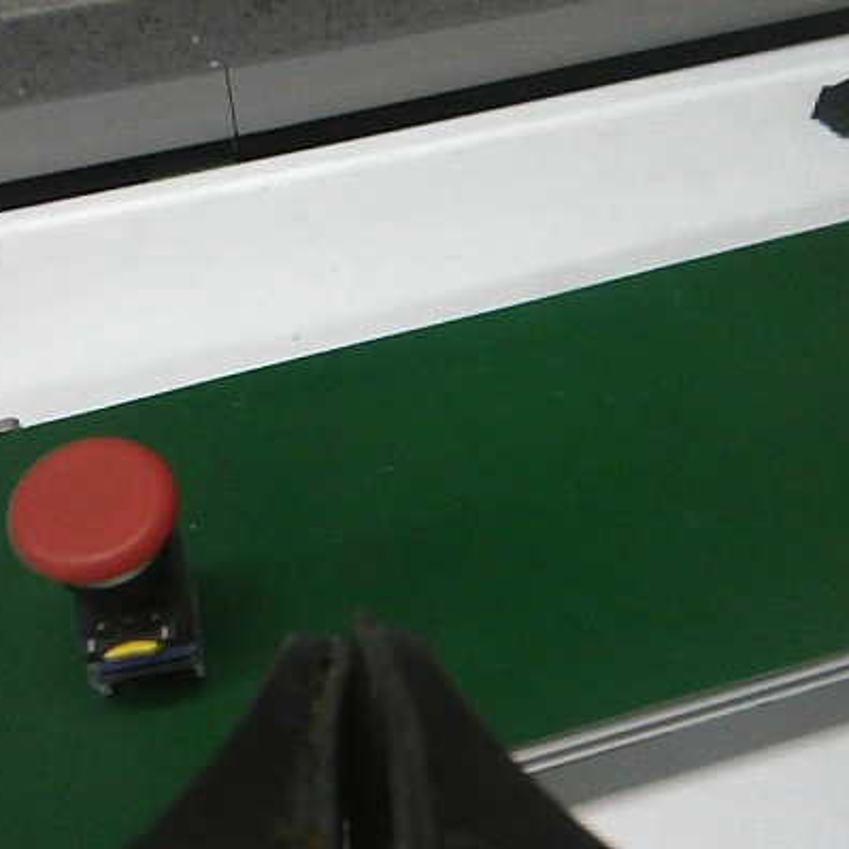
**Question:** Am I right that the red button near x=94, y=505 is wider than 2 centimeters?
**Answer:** yes

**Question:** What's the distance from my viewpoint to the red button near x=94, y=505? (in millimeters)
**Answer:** 234 millimeters

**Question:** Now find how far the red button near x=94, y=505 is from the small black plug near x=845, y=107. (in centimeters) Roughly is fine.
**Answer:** 43 centimeters

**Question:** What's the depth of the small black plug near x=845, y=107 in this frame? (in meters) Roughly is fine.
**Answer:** 0.49 meters

